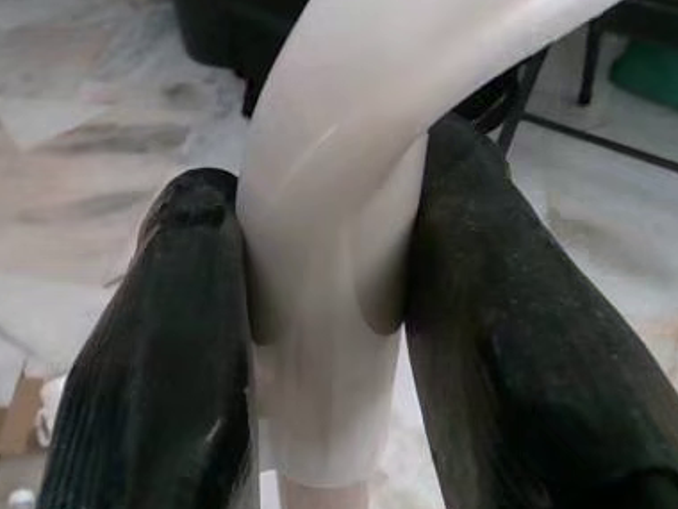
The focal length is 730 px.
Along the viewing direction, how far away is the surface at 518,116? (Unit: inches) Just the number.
41.7

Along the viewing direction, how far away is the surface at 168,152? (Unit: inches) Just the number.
49.8

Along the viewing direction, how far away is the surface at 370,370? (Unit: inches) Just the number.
3.8

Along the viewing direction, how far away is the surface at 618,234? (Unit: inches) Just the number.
44.6

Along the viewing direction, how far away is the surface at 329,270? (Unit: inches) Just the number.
3.0

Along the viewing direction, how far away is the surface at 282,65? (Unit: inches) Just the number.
2.8

